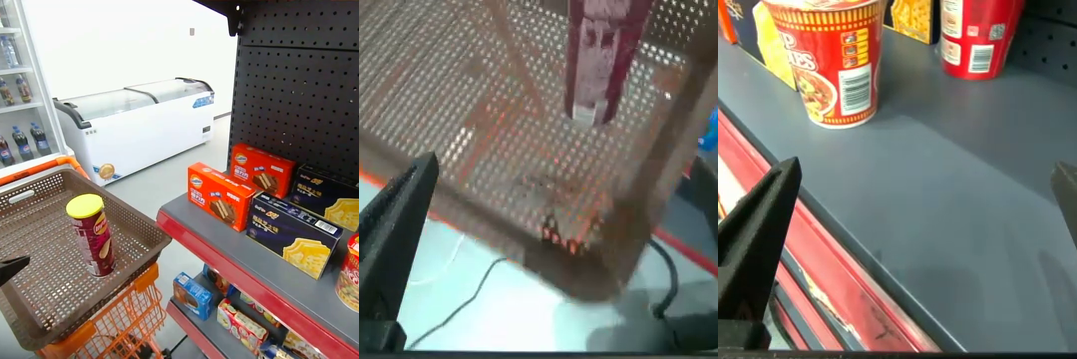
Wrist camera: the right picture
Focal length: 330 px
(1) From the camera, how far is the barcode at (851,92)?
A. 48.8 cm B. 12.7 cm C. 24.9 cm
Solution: C. 24.9 cm
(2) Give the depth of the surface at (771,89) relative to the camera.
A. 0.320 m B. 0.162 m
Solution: A. 0.320 m
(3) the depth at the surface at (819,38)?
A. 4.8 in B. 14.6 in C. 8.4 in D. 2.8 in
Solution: C. 8.4 in
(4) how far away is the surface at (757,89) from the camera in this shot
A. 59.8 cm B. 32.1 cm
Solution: B. 32.1 cm
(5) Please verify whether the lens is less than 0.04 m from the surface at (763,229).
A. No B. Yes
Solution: A. No
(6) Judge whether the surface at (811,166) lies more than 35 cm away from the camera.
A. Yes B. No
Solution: B. No
